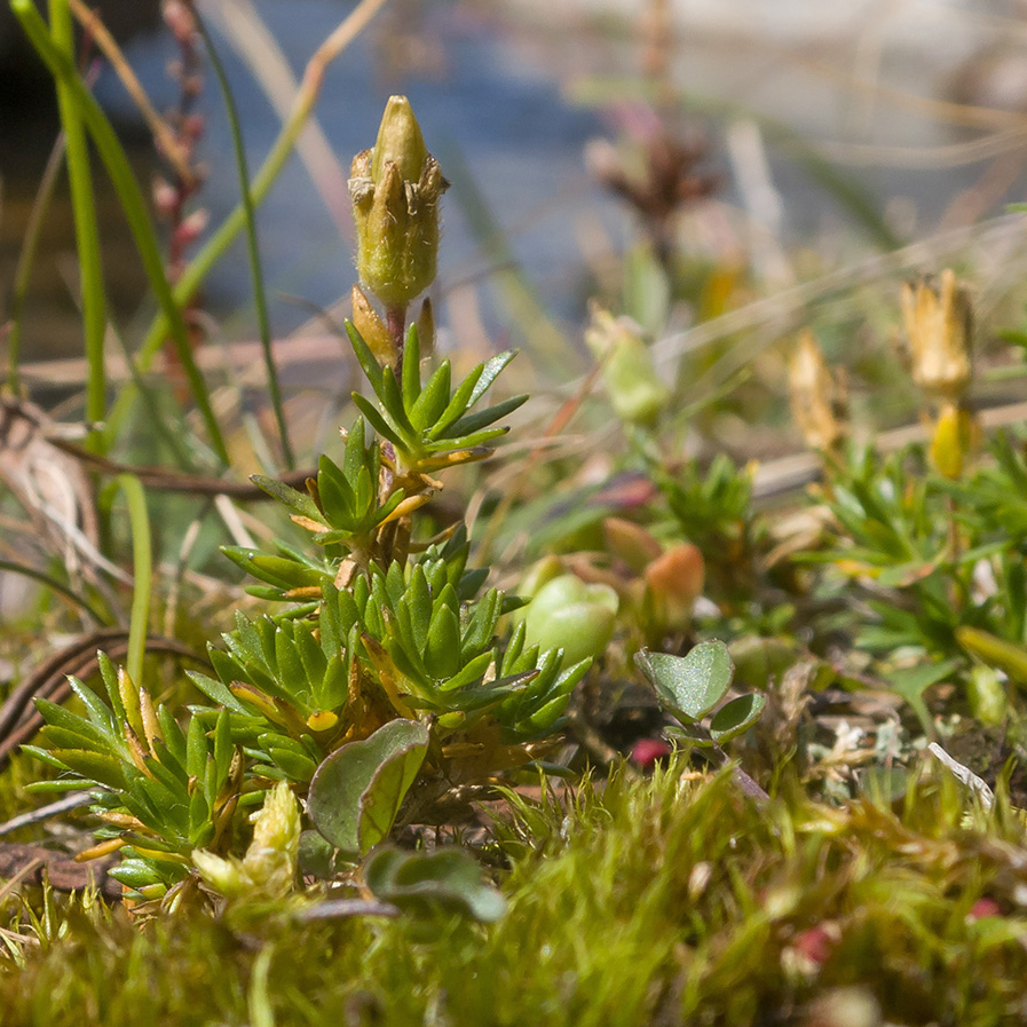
[request] Which is closest to the camera between the flower bud located at (397,208) and the dry grass blade located at (28,471)?
[reply] the flower bud
[request] What's the length of the vector from the dry grass blade located at (28,471) to the flower bud located at (397,208)?
[reply] 4.2 centimeters
[request] From where this photo was taken, how far away is the clump of cushion plant located at (344,618)?
[reply] 6.5 centimeters
